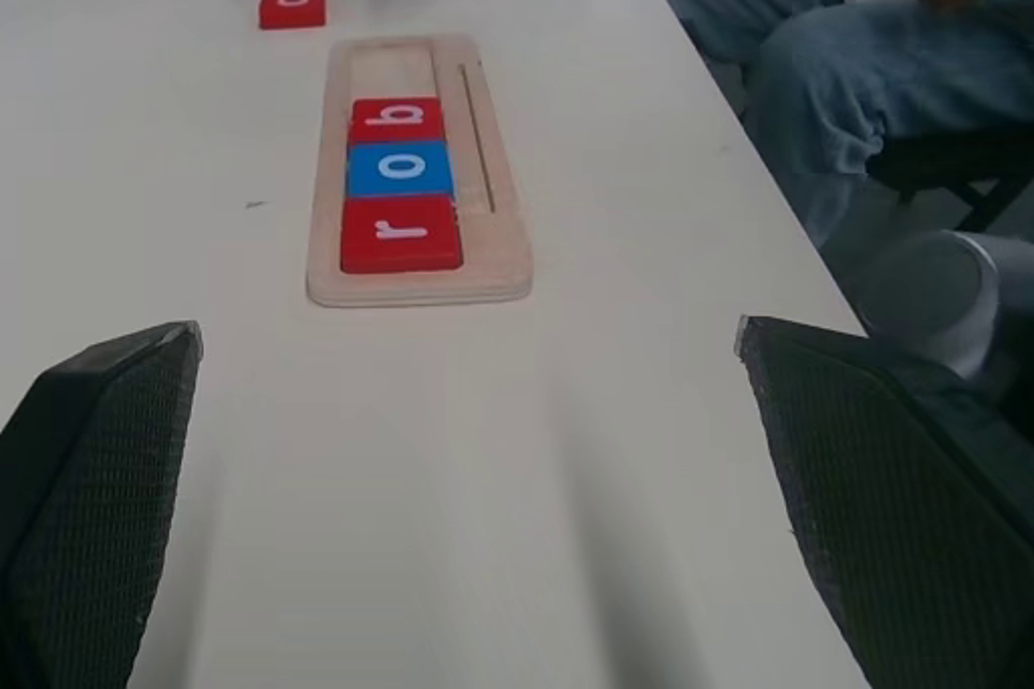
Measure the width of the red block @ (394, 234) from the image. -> ~0.033 m
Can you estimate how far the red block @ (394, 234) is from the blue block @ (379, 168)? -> ~0.036 m
